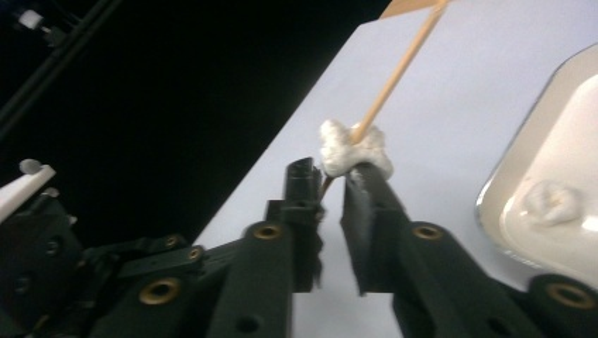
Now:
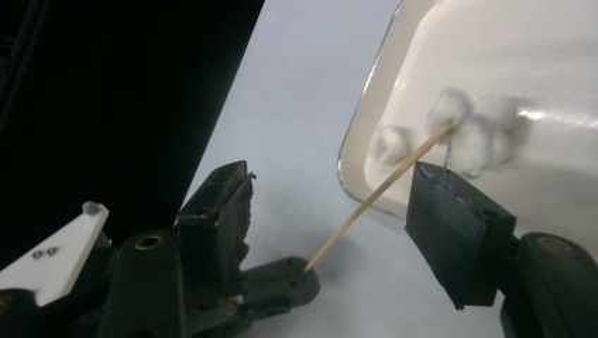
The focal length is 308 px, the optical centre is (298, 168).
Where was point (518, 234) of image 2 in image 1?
out of view
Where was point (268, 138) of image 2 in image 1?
hidden
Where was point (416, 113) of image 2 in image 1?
[582, 174]
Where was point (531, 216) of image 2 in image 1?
out of view
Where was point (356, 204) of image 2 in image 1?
[486, 259]
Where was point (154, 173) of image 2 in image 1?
[167, 179]
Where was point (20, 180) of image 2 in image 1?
[32, 152]
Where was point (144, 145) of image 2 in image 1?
[166, 149]
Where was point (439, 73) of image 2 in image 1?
out of view
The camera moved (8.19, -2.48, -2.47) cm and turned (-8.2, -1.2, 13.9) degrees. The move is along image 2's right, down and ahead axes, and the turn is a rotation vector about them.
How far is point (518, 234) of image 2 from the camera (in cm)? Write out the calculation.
Match in image 1: out of view, so can't triangulate
Estimated depth ≈ 12.6 cm
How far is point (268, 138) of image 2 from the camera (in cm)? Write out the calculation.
Match in image 1: hidden, so can't triangulate
Estimated depth ≈ 32.9 cm
